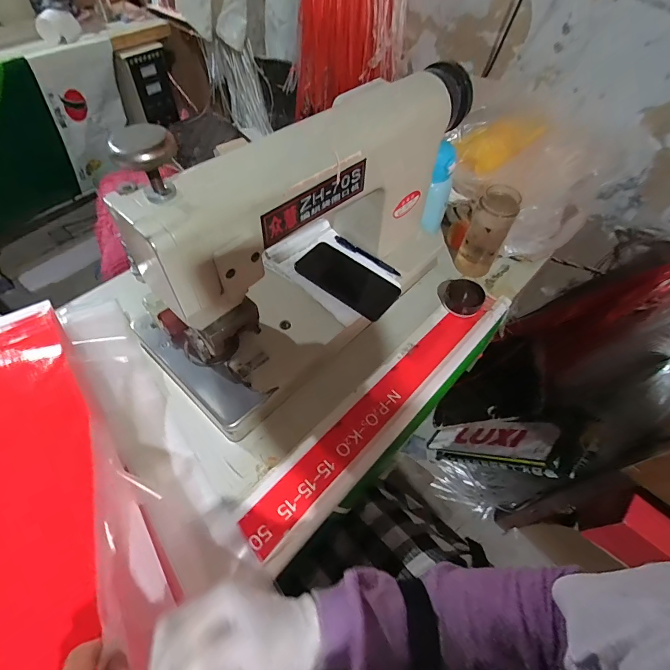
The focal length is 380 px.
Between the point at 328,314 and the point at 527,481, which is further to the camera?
the point at 527,481

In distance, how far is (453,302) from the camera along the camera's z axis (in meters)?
0.633

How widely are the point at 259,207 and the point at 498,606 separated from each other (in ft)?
1.317

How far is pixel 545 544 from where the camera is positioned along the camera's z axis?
1001mm

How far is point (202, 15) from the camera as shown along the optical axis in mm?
1225

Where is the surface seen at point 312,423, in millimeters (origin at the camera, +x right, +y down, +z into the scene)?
(-31, 123, 531)

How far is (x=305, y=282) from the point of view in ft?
1.970

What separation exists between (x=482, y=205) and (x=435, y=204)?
0.094m

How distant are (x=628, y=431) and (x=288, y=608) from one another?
0.662 meters

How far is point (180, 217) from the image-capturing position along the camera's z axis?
0.333 metres

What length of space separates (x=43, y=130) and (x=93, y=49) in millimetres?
305

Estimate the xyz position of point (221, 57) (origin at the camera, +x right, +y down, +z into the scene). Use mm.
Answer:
(-392, -961, 1330)

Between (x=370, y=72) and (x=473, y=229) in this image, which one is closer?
(x=473, y=229)

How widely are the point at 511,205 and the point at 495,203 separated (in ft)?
0.107

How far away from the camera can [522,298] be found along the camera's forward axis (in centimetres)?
110.9

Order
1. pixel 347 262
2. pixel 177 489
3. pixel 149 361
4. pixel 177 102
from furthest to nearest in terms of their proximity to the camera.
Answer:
pixel 177 102
pixel 347 262
pixel 149 361
pixel 177 489

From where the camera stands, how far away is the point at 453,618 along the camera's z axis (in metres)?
0.303

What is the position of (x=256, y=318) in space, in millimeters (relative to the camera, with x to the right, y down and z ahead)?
(-103, -22, 502)

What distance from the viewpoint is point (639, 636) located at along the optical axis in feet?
0.742

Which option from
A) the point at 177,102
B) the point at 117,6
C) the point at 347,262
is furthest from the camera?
the point at 177,102

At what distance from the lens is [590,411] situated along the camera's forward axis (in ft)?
2.976

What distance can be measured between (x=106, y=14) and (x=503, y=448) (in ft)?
5.989

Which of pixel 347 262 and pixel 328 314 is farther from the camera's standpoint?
pixel 347 262
